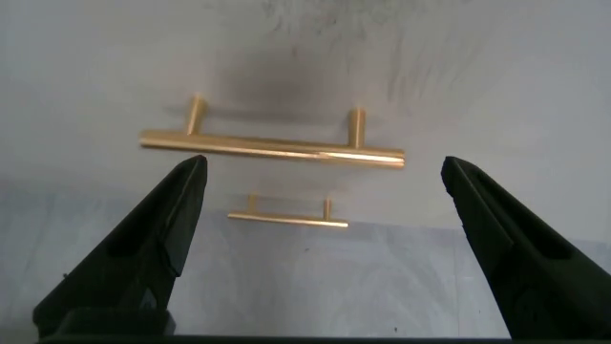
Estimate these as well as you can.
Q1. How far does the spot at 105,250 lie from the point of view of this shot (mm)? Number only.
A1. 76

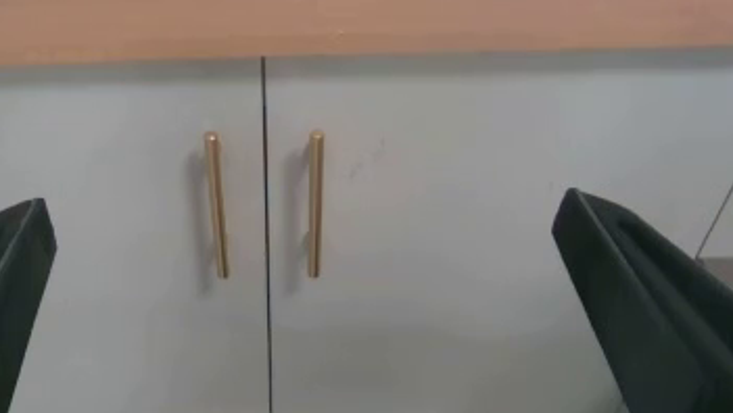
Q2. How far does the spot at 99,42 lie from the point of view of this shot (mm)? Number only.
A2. 470

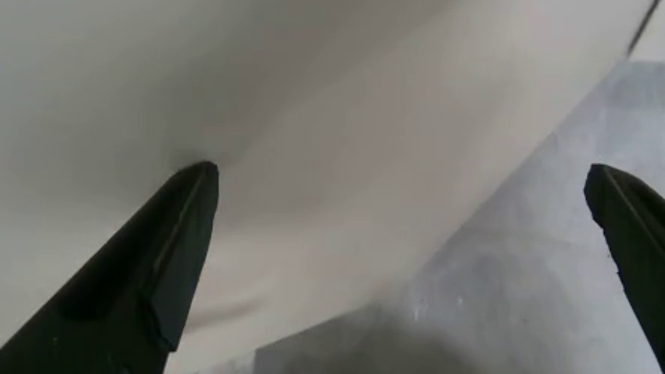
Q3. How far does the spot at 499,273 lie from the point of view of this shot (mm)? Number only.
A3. 687

